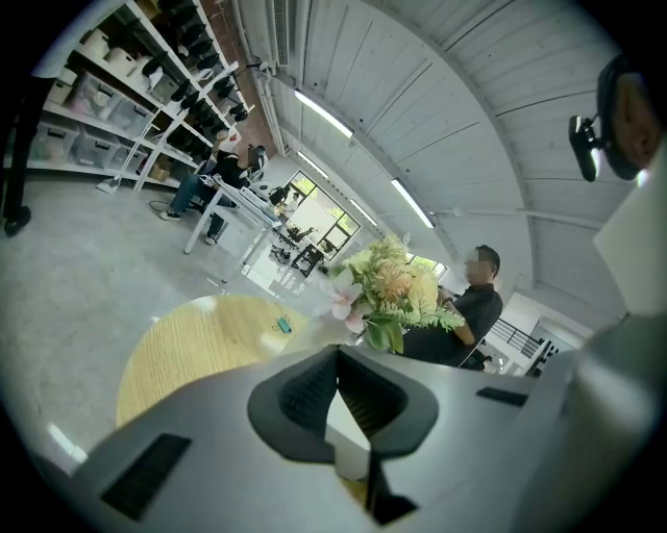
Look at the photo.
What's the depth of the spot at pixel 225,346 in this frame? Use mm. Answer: The spot at pixel 225,346 sits about 223 millimetres away.
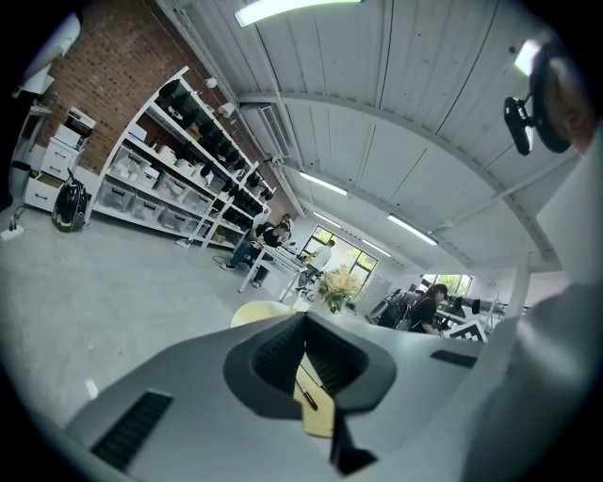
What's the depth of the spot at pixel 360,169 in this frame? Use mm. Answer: The spot at pixel 360,169 sits about 2458 millimetres away.
